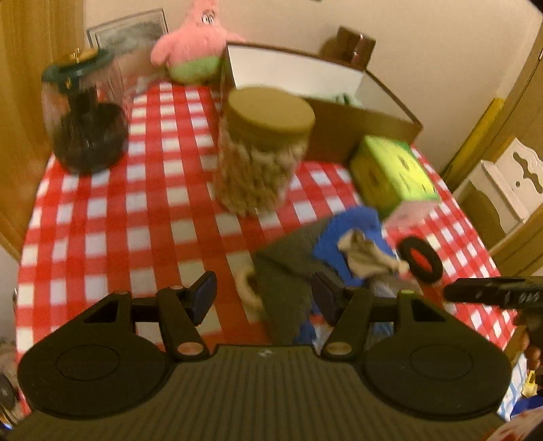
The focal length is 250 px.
Input: Please tell me the depth of the tan lid @ 270,110 as seen from the camera. Answer in inches.
Output: 9.3 inches
Input: What's the distance to the beige rag @ 367,255 from the camera position, in inches?
Output: 10.6 inches
Input: I need the actual distance from the surface at 170,277 to the green tissue box @ 393,176, not the on-screen one. Answer in inches.
Output: 12.2 inches
Input: How far away from the viewer does the surface at 240,255 sit, in inches?
Output: 11.4 inches
